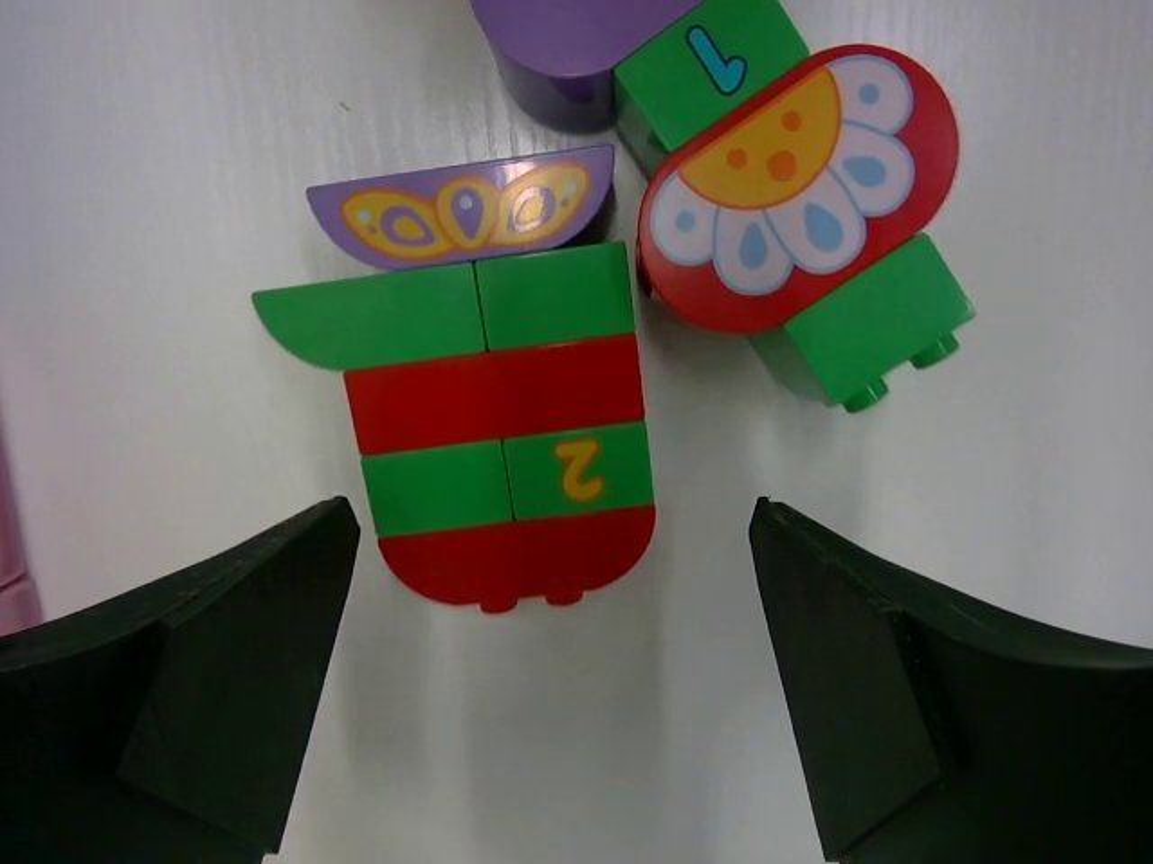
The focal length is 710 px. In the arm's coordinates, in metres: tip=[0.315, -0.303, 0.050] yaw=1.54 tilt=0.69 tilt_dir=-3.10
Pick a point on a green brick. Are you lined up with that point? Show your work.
Green brick: at (562, 296)
Where the gripper would land, going straight down: (555, 507)
Offset right in the image: about 0.003 m
Offset up in the image: about 0.046 m
Image right, in the arm's axes = (cos(yaw), sin(yaw)) = (cos(1.54), sin(1.54)) = (0.031, 1.000)
Image up, in the arm's axes = (-sin(yaw), cos(yaw)) = (-1.000, 0.031)
Move = offset right * image right + offset up * image up = 0.003 * (0.031, 1.000) + 0.046 * (-1.000, 0.031) = (-0.046, 0.004) m
Goal = tip + move = (0.315, -0.303) + (-0.046, 0.004) = (0.269, -0.299) m
Distance to move = sqrt((-0.046)^2 + 0.004^2) = 0.046 m
Lined up (within 0.02 m)? 0.046 >= 0.02, so no
